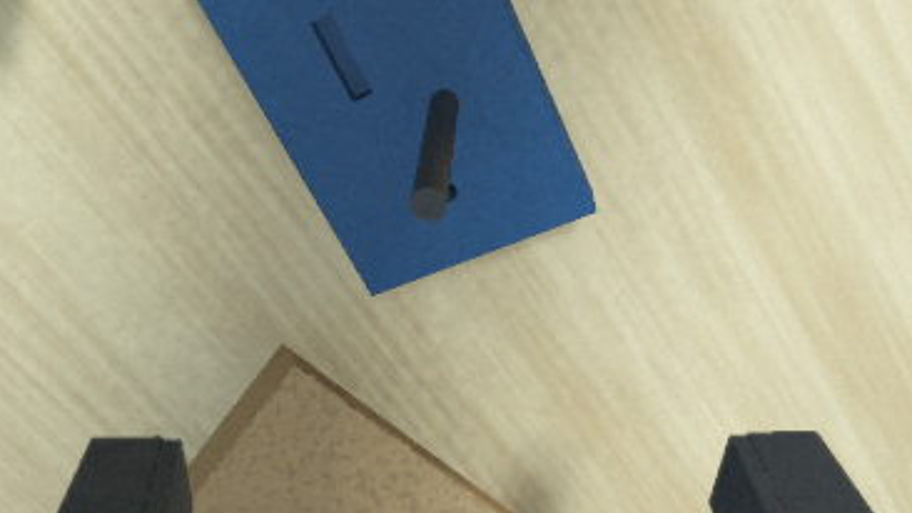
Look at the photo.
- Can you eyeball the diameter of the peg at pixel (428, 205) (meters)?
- Approximately 0.005m.
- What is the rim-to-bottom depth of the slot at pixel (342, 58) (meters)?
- Approximately 0.003m.
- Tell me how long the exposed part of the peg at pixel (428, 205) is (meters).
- Approximately 0.040m.
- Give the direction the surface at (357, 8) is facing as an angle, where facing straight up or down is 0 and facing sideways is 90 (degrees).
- Approximately 0°.
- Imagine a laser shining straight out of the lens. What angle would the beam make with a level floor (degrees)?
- Approximately 60°.
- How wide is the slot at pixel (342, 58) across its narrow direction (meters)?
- Approximately 0.004m.
